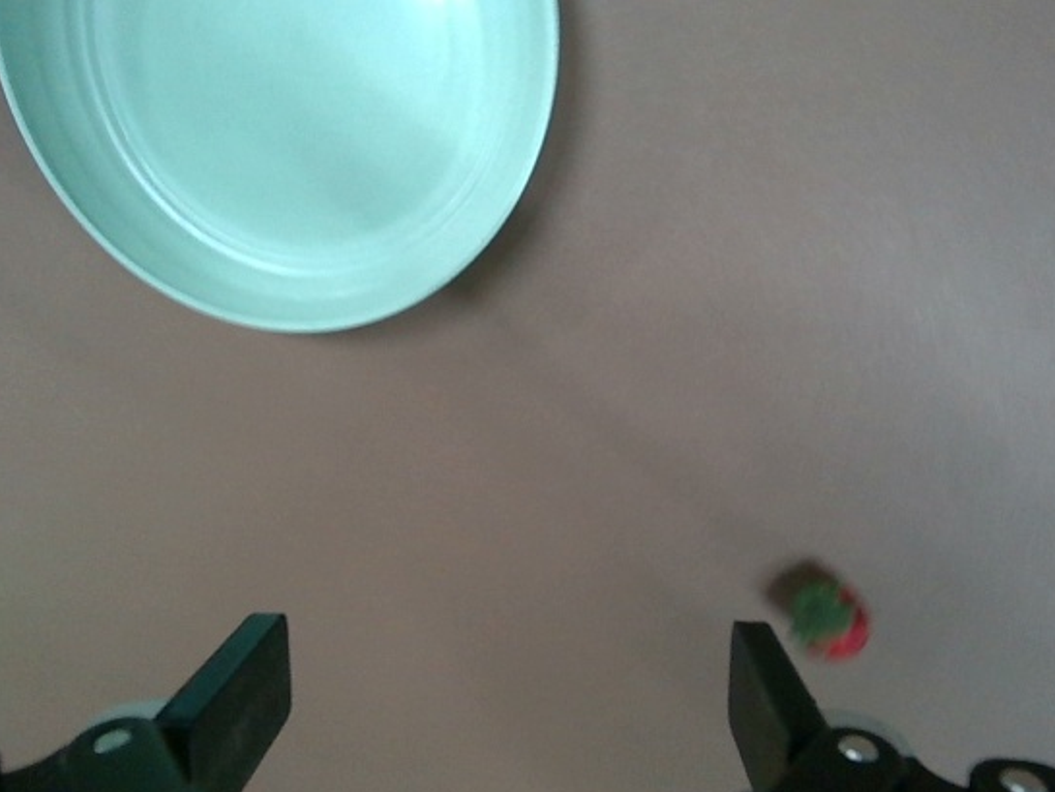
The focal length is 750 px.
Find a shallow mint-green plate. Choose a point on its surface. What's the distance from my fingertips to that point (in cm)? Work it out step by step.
Where the fingertips would meet: at (510, 662), depth ≈ 16.4 cm
Shallow mint-green plate: at (287, 103), depth ≈ 27.4 cm
Forward = object depth - fingertip depth = 27.4 - 16.4 = 11.0 cm
Right of the fingertips ≈ -8.9 cm
Down from the fingertips ≈ -16.3 cm
Distance = sqrt(forward^2 + right^2 + down^2) = sqrt(11.0^2 + (-8.9)^2 + (-16.3)^2) = 21.6 cm
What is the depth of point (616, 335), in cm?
29.4
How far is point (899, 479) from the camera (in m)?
0.301
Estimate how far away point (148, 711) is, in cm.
37.6
